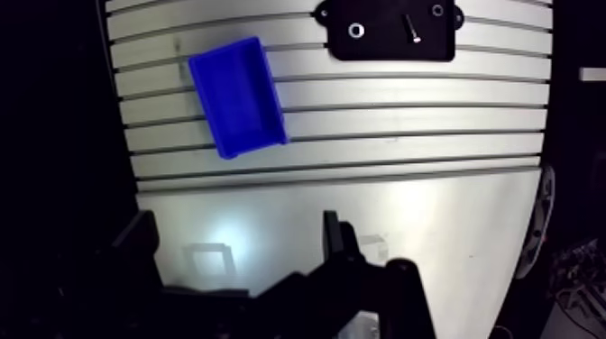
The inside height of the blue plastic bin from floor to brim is 72 mm.
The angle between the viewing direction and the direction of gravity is 20 deg.
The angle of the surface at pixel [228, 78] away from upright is 87 deg.
